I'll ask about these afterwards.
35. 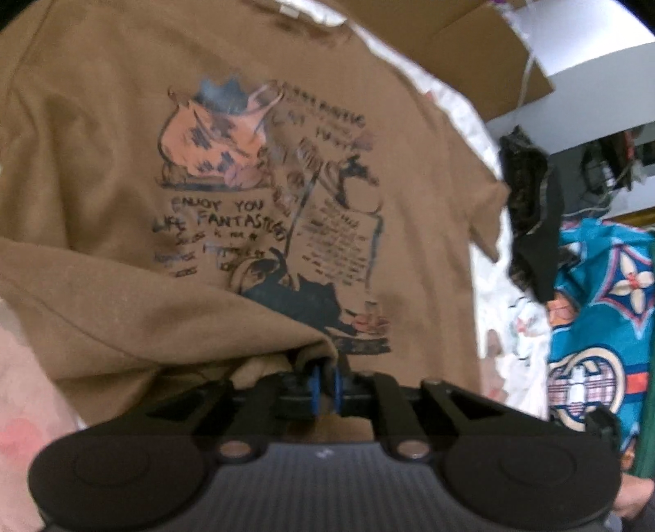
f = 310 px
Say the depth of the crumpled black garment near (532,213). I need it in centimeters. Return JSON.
{"answer_cm": 43.0}
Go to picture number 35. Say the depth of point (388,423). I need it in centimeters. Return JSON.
{"answer_cm": 7.3}
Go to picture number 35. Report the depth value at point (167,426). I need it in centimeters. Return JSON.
{"answer_cm": 6.6}
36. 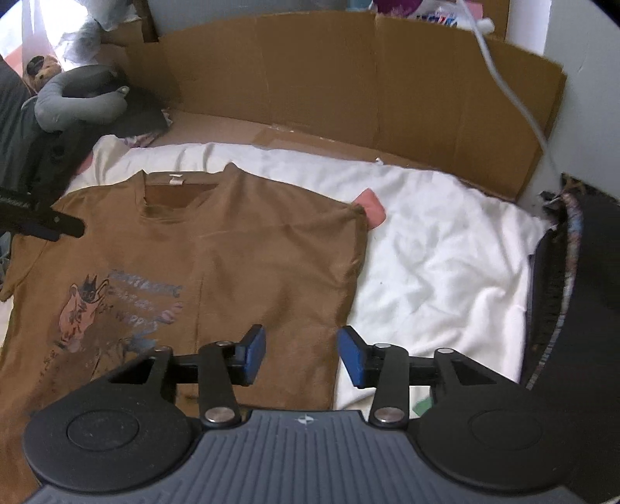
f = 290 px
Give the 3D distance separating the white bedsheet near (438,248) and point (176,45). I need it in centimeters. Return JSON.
{"answer_cm": 65.9}
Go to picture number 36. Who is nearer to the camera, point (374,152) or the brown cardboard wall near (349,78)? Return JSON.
{"answer": "brown cardboard wall near (349,78)"}
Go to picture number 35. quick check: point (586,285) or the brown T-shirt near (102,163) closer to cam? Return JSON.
{"answer": "brown T-shirt near (102,163)"}
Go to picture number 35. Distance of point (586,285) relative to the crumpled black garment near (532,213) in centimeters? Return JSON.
{"answer_cm": 31.4}
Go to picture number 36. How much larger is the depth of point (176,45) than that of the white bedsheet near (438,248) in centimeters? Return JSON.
{"answer_cm": 16.1}
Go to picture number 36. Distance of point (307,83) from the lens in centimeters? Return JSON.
{"answer_cm": 40.4}
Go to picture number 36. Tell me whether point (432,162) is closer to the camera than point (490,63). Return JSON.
{"answer": false}
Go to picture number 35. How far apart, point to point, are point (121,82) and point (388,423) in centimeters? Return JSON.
{"answer_cm": 27.0}
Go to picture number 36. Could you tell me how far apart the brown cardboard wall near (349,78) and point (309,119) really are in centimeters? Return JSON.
{"answer_cm": 12.4}
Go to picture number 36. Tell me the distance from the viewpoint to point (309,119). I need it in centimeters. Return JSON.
{"answer_cm": 46.4}
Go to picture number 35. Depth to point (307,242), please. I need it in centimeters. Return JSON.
{"answer_cm": 22.8}
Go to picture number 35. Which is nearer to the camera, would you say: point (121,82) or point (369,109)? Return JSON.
{"answer": "point (121,82)"}
